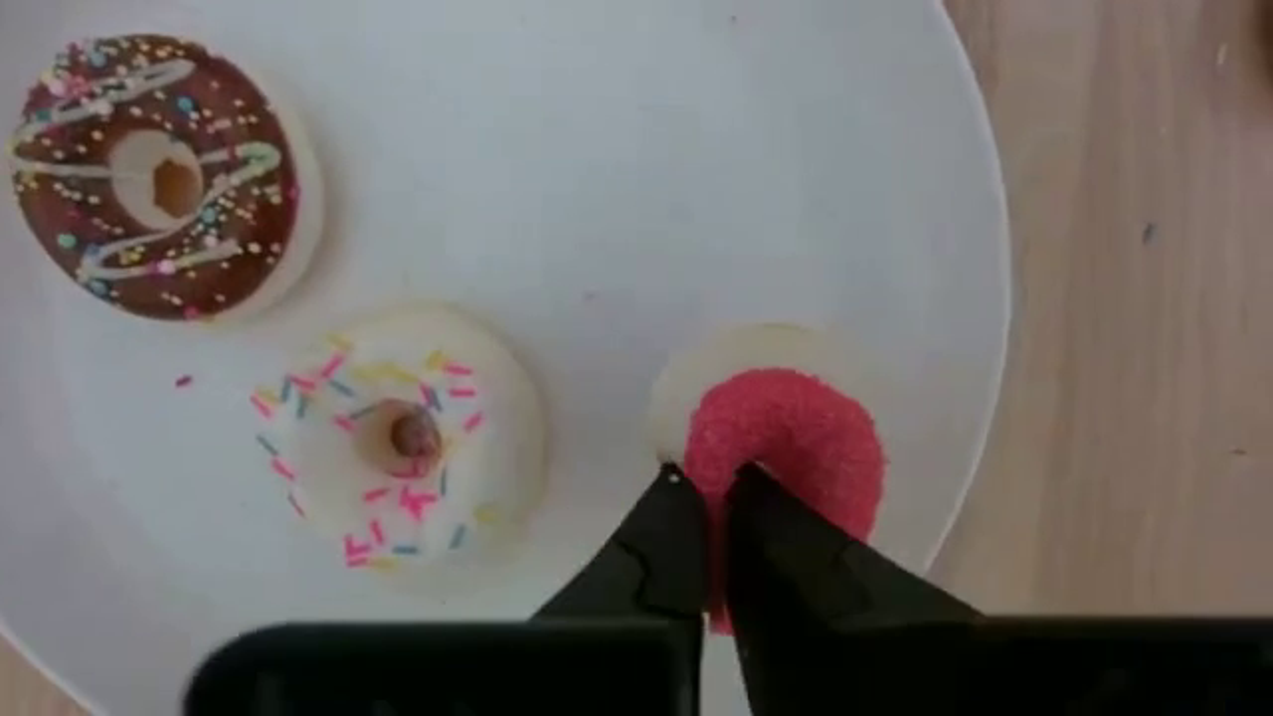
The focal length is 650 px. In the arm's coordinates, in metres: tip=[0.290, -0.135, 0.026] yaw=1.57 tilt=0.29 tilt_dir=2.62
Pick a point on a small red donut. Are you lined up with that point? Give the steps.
Small red donut: pixel (784, 442)
Spot straight below the gripper: (673, 445)
Gap right in the image ~ 0.010 m
Gap up in the image ~ 0.007 m
Image right, in the arm's axes = (cos(yaw), sin(yaw)) = (cos(1.57), sin(1.57)) = (0.001, 1.000)
Image up, in the arm's axes = (-sin(yaw), cos(yaw)) = (-1.000, 0.001)
Move = gap right * image right + gap up * image up = 0.010 * (0.001, 1.000) + 0.007 * (-1.000, 0.001) = (-0.007, 0.010) m
New position = tip + move = (0.290, -0.135) + (-0.007, 0.010) = (0.283, -0.125) m
Distance to move = sqrt((-0.007)**2 + 0.010**2) = 0.012 m
Lined up (within 0.02 m)? 0.012 < 0.02, so yes
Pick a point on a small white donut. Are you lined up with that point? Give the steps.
Small white donut: pixel (408, 432)
Spot straight below the gripper: (673, 445)
Gap right in the image ~ -0.051 m
Gap up in the image ~ 0.006 m
Image right, in the arm's axes = (cos(yaw), sin(yaw)) = (cos(1.57), sin(1.57)) = (0.001, 1.000)
Image up, in the arm's axes = (-sin(yaw), cos(yaw)) = (-1.000, 0.001)
Move = gap right * image right + gap up * image up = -0.051 * (0.001, 1.000) + 0.006 * (-1.000, 0.001) = (-0.006, -0.051) m
New position = tip + move = (0.290, -0.135) + (-0.006, -0.051) = (0.284, -0.186) m
Distance to move = sqrt((-0.006)**2 + (-0.051)**2) = 0.051 m
Lined up (within 0.02 m)? 0.051 >= 0.02, so no
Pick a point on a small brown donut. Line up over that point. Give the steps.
Small brown donut: pixel (154, 178)
Spot straight below the gripper: (673, 445)
Gap right in the image ~ -0.091 m
Gap up in the image ~ 0.051 m
Image right, in the arm's axes = (cos(yaw), sin(yaw)) = (cos(1.57), sin(1.57)) = (0.001, 1.000)
Image up, in the arm's axes = (-sin(yaw), cos(yaw)) = (-1.000, 0.001)
Move = gap right * image right + gap up * image up = -0.091 * (0.001, 1.000) + 0.051 * (-1.000, 0.001) = (-0.051, -0.091) m
New position = tip + move = (0.290, -0.135) + (-0.051, -0.091) = (0.239, -0.226) m
Distance to move = sqrt((-0.051)**2 + (-0.091)**2) = 0.104 m
Lined up to begin with (within 0.02 m)? 0.104 >= 0.02, so no
